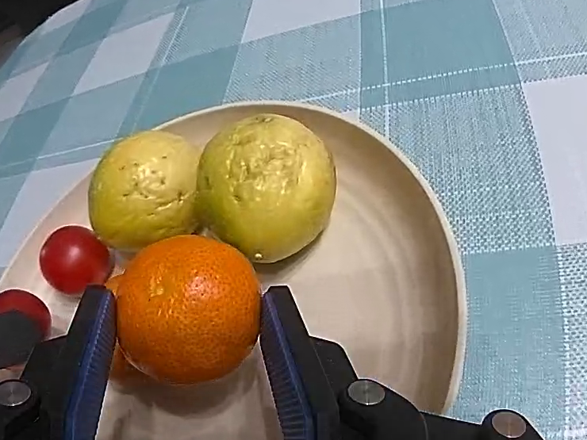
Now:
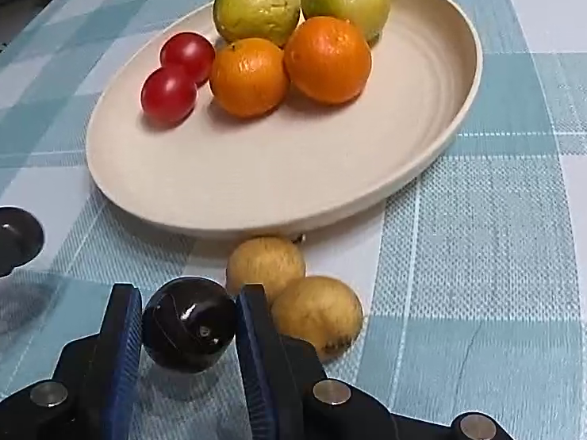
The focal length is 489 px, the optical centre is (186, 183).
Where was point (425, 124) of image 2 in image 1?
hidden
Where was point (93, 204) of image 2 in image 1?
out of view
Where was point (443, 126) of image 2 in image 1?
out of view
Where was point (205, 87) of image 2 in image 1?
hidden
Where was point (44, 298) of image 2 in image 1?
out of view
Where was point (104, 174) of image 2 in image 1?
out of view
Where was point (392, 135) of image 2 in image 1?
out of view
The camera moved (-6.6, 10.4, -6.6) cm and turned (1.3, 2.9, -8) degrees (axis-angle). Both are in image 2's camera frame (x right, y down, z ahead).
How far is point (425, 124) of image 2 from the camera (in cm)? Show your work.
Same point in image 1: hidden, so can't triangulate
Depth by eye ≈ 18.7 cm
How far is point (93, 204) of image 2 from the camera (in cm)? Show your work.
Same point in image 1: out of view, so can't triangulate
Depth by eye ≈ 25.1 cm
